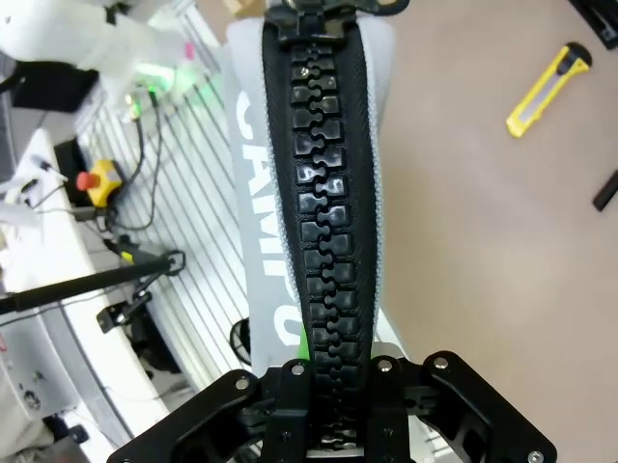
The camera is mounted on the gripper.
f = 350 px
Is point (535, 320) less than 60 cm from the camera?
yes
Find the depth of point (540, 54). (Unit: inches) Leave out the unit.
11.2
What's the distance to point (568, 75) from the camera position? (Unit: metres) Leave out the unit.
0.271
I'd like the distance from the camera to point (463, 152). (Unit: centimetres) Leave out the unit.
33.6
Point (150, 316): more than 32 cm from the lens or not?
yes
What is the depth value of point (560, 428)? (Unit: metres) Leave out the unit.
0.317
